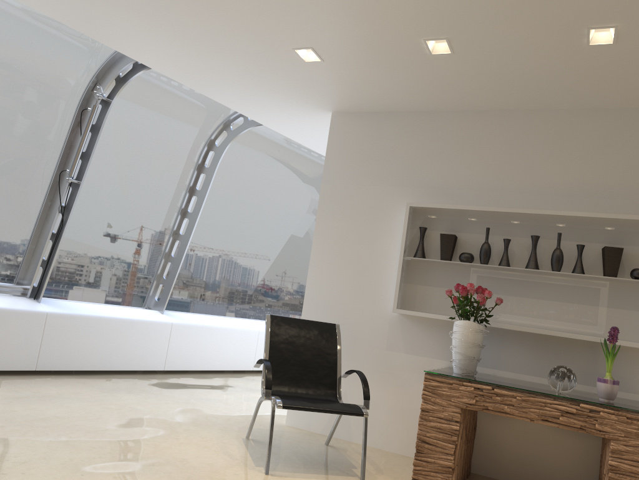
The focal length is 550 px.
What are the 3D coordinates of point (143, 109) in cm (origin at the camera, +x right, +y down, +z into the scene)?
(-192, -143, 605)

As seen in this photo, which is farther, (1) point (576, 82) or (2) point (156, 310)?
(2) point (156, 310)

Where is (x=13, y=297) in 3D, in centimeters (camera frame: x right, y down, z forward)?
(-304, 57, 550)

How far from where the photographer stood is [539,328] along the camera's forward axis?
4.05m

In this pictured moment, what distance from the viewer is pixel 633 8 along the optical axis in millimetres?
2989

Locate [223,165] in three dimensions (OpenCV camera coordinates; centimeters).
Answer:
(-124, -97, 716)

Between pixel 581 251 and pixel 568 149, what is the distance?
85 centimetres

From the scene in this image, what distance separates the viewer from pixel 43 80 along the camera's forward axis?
207 inches

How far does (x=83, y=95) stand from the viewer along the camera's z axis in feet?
18.2

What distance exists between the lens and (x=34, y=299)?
566cm

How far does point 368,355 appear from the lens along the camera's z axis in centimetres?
471

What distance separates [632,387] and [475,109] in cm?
244

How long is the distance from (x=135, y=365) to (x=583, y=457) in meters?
4.63

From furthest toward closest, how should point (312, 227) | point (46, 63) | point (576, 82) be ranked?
point (312, 227)
point (46, 63)
point (576, 82)

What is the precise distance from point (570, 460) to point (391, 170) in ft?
8.73

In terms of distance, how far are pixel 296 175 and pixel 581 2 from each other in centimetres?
542

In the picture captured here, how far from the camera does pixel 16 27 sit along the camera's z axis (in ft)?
15.8

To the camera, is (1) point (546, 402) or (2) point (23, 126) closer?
(1) point (546, 402)

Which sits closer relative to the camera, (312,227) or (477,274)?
(477,274)

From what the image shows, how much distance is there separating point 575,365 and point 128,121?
194 inches

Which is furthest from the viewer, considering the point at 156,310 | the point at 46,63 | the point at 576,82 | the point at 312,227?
the point at 312,227

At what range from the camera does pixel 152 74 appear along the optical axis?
225 inches

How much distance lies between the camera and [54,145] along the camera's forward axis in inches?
219
